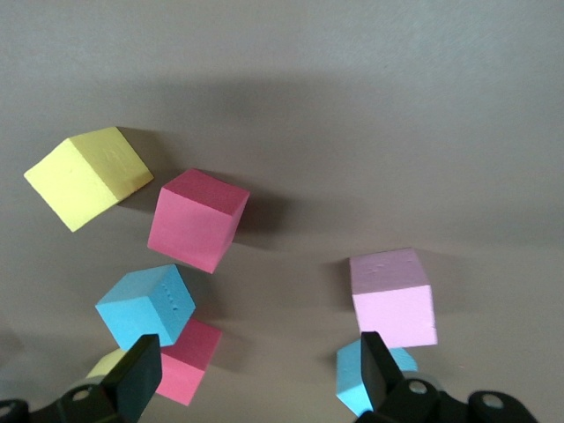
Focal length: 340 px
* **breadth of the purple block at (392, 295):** 2.4 inches
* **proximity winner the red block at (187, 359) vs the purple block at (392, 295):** the purple block
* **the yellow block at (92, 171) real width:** 3.3 inches
